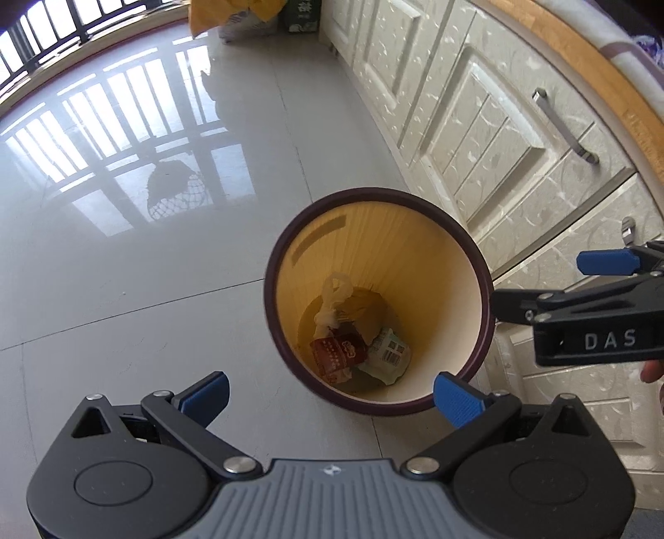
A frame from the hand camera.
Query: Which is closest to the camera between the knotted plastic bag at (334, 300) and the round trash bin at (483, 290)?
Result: That's the round trash bin.
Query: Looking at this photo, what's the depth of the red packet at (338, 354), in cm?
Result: Close to 47.6 cm.
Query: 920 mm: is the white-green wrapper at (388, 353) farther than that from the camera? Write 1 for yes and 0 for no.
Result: 0
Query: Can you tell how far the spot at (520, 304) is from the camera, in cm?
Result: 13.9 cm or so.
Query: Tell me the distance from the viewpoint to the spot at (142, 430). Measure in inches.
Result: 3.2 in from the camera.
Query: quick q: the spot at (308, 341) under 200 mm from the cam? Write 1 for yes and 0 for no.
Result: 0
